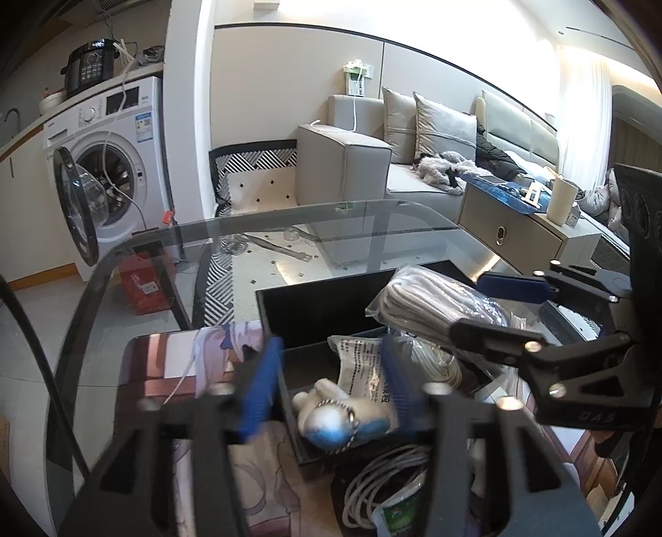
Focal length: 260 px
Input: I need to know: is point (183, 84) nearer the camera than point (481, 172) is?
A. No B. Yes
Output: B
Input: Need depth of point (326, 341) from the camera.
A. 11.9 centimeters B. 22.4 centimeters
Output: B
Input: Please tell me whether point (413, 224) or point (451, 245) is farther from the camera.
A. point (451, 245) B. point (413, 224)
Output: B
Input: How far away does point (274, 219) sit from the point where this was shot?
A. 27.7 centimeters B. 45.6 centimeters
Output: B
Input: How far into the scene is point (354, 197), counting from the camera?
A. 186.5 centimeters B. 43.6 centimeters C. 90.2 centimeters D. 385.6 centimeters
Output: C
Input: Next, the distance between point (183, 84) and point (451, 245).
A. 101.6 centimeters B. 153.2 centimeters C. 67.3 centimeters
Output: A
